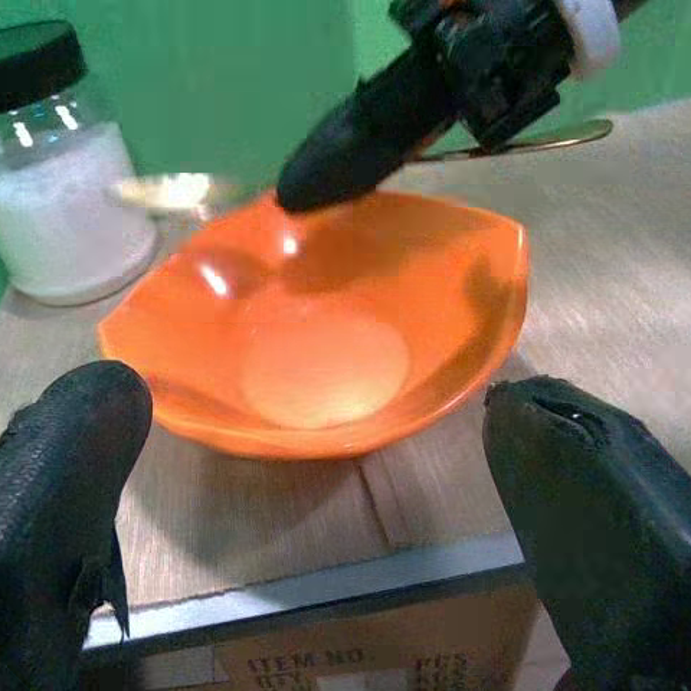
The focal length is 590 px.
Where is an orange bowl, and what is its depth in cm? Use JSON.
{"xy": [320, 334], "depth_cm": 30.5}
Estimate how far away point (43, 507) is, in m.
0.064
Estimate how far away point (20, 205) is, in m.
0.335
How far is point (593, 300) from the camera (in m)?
0.300
